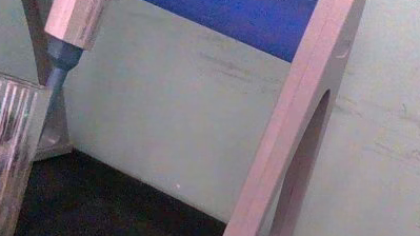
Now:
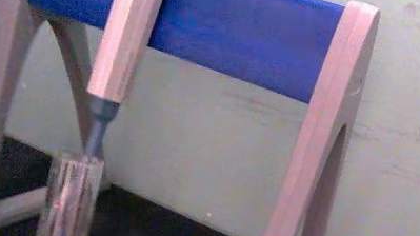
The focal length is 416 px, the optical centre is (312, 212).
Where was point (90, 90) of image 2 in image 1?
[48, 29]
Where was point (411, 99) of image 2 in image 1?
[397, 74]
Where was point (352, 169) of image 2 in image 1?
[331, 144]
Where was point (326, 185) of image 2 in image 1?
[304, 158]
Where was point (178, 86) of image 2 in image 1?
[150, 45]
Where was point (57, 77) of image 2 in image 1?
[14, 26]
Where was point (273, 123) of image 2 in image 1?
[251, 91]
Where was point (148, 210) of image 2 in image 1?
[112, 177]
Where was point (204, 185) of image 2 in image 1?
[174, 155]
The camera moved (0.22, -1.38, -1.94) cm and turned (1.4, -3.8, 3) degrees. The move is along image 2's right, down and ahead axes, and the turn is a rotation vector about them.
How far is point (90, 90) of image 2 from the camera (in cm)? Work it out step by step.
Same point in image 1: (48, 29)
Lens distortion: small
Corrected for the turn = (48, 29) rotated by (-1.4, 3.8, -3) degrees = (79, 60)
Shift in y = 60 - 90 = -30 px
Pixels from centre = 60 - 212 = -152 px
Depth = (focal length × move down - pixels from centre × move ahead) / shift = (416 × (-1.38) - (-152) × (-1.94)) / (-30) = (-574.08 - 294.88) / (-30) = -868.96 / (-30) = 29.0 cm
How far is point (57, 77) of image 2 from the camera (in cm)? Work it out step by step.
Same point in image 1: (14, 26)
Lens distortion: small
Corrected for the turn = (14, 26) rotated by (-1.4, 3.8, -3) degrees = (48, 60)
Shift in y = 60 - 77 = -17 px
Pixels from centre = 60 - 212 = -152 px
Depth = (focal length × move down - pixels from centre × move ahead) / shift = (416 × (-1.38) - (-152) × (-1.94)) / (-17) = (-574.08 - 294.88) / (-17) = -868.96 / (-17) = 51.1 cm
